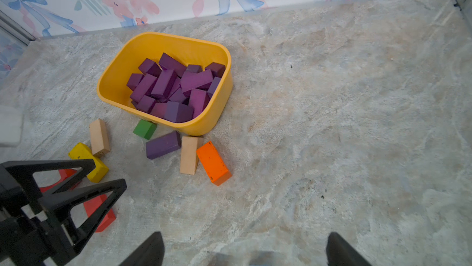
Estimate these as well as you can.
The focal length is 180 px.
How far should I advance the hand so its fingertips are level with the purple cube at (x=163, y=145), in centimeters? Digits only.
23.9

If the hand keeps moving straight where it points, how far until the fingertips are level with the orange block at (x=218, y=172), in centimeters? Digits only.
17.7

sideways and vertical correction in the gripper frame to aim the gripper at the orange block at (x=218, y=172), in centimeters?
left 5.2, down 9.0

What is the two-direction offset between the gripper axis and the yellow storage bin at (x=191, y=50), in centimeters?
left 12.2, up 6.8

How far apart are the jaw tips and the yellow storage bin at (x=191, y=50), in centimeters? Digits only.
37.2

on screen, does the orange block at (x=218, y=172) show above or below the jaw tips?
above

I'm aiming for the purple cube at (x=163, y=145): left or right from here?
left

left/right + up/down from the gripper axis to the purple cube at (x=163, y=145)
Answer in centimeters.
left 16.3, down 7.8

